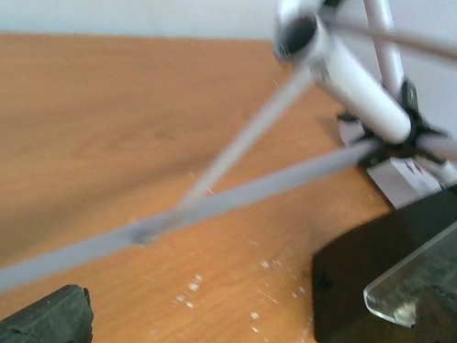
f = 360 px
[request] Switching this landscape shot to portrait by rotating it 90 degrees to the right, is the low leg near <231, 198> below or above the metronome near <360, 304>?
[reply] above
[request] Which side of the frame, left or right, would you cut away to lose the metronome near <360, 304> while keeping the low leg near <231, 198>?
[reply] right
